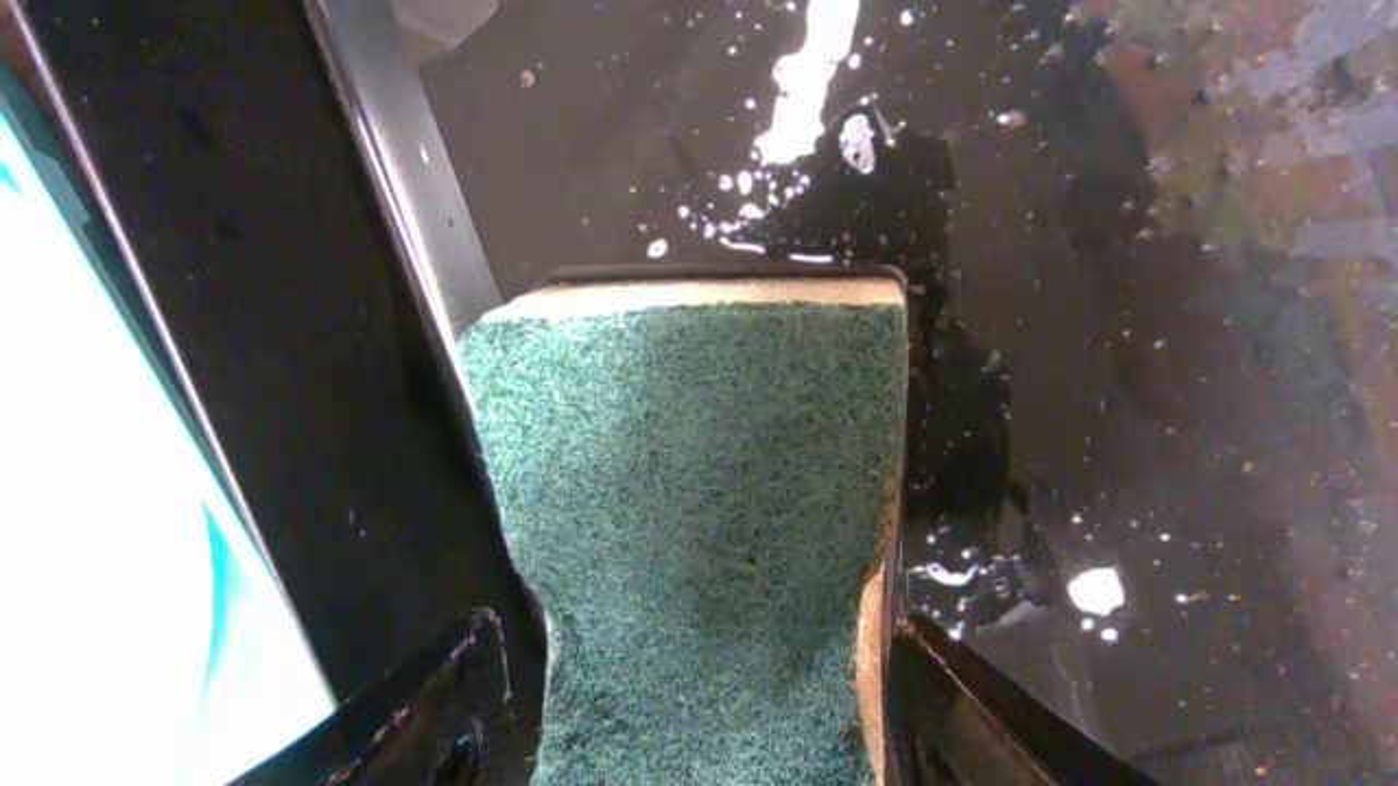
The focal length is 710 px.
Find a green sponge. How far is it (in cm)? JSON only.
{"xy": [700, 481], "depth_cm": 8.4}
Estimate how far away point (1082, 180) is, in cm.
9.8
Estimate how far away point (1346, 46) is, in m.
0.088
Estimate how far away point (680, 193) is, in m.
0.109
